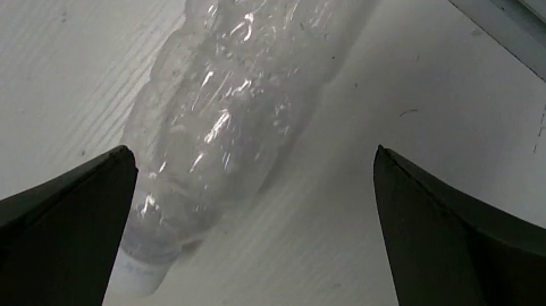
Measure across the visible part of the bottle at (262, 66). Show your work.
True span ≈ 7.6 cm
Edges: (182, 26), (318, 95)
Apparent span = √((318 − 182)² + (95 − 26)²) = 153 px
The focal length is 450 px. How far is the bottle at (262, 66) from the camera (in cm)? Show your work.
Depth = focal length × true span / apparent span = 450 × 7.6 / 153 = 22.4 cm
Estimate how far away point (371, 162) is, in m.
0.224
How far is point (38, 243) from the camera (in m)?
0.089
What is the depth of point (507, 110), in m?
0.217
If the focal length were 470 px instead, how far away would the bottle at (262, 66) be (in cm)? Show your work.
Depth = focal length × true span / apparent span = 470 × 7.6 / 153 = 23.3 cm
